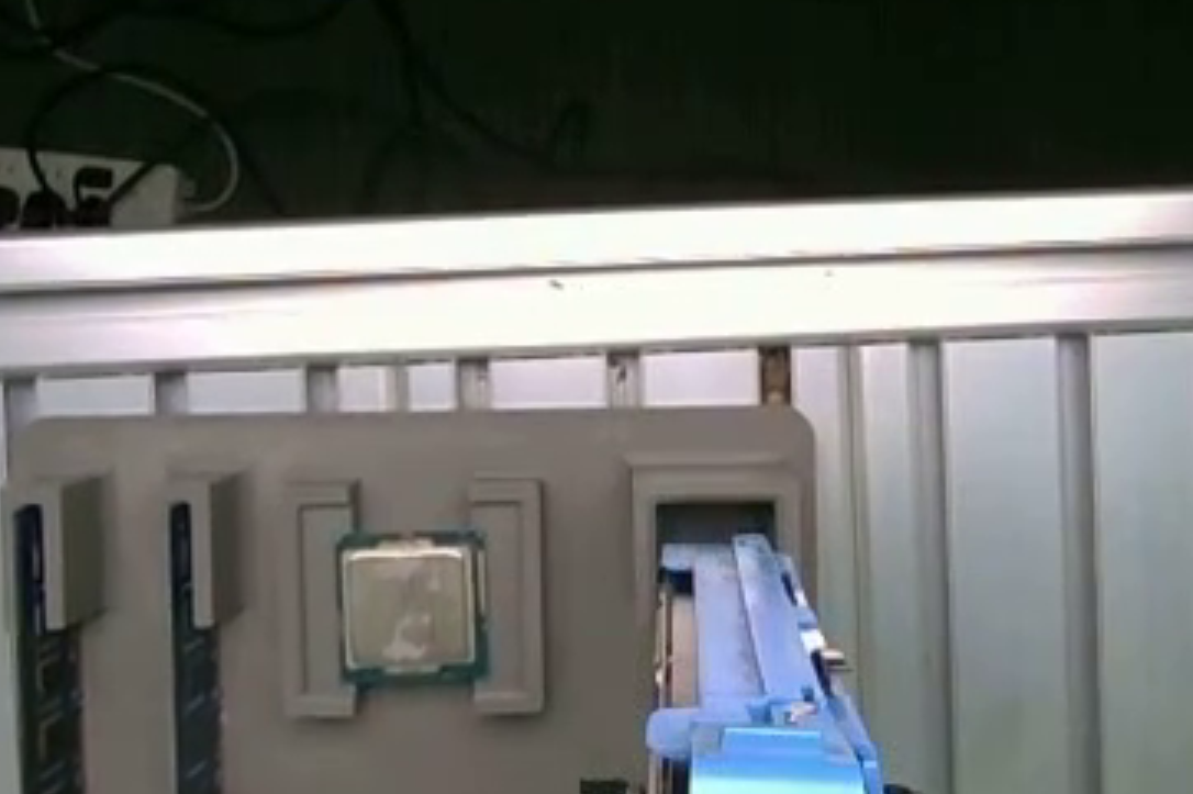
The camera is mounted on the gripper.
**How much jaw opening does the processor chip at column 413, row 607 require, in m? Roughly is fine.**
0.04

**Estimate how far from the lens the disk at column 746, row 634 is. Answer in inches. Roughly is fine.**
8

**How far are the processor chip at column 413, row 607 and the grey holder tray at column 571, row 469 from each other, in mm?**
53

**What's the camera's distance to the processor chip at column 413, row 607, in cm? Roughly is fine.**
33

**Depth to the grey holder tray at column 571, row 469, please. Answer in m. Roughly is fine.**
0.34

